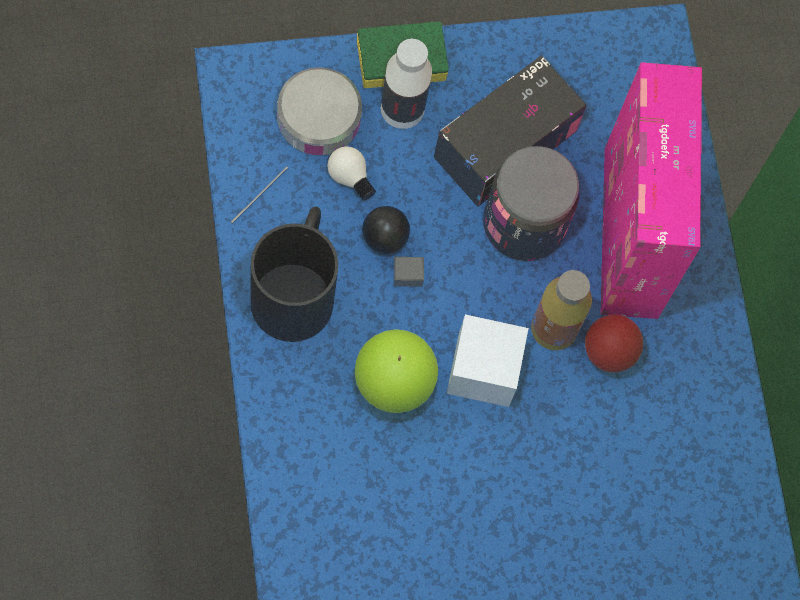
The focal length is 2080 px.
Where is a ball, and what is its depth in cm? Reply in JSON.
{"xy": [614, 343], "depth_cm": 200.0}
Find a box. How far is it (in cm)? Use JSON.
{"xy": [508, 126], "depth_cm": 205.3}
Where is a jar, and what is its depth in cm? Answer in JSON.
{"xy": [531, 203], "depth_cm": 198.5}
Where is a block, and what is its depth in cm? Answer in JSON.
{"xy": [408, 271], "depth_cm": 204.6}
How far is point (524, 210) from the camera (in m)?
1.982
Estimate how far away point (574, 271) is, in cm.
194.3
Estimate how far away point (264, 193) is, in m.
2.084
